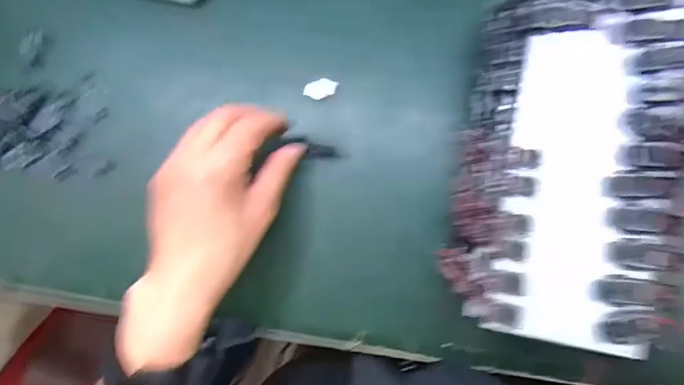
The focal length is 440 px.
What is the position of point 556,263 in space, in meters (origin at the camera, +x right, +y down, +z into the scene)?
(0.117, 0.039, 0.237)

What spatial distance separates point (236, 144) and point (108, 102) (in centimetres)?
16.6

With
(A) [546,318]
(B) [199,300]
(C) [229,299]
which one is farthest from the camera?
(C) [229,299]

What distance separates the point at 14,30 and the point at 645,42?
468mm

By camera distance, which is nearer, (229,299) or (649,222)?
(649,222)

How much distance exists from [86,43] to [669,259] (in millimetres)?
443

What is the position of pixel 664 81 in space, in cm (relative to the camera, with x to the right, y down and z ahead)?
(17.6, -6.1, 23.8)

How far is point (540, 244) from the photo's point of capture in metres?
0.238

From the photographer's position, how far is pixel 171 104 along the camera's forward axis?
1.199ft

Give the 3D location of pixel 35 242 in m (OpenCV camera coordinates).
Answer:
(-0.277, 0.045, 0.394)

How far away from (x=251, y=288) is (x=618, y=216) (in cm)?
24.3

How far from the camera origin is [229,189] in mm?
266

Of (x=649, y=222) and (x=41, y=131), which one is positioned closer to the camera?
(x=649, y=222)

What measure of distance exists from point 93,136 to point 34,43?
0.094 metres

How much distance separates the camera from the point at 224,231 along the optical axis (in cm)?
26.6

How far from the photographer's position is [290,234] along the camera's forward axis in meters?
0.346

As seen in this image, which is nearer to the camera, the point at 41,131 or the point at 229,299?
the point at 229,299

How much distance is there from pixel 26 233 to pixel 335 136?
29.4cm

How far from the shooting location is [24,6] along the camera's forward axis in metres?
0.366

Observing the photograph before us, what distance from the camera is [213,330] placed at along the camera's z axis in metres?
0.304

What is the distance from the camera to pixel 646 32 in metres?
0.242

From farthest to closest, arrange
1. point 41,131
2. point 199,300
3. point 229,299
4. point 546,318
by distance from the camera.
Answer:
point 41,131
point 229,299
point 199,300
point 546,318

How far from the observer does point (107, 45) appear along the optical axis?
366 millimetres
